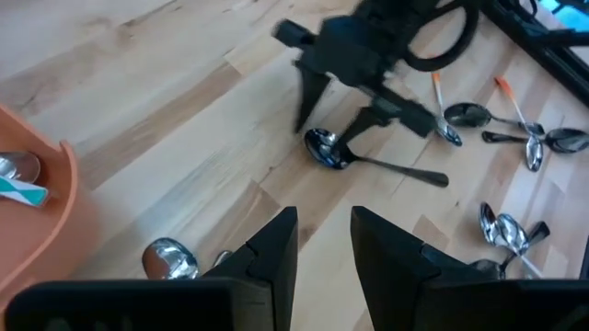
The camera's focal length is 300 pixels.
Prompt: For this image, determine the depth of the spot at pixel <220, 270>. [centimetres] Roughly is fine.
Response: 6

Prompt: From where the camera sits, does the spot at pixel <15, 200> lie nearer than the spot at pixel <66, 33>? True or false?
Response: True

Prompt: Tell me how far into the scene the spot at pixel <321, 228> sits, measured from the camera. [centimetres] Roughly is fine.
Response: 31

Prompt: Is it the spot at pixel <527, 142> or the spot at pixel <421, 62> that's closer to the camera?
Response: spot at pixel <421, 62>

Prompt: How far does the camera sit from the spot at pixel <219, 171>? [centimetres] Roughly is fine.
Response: 30

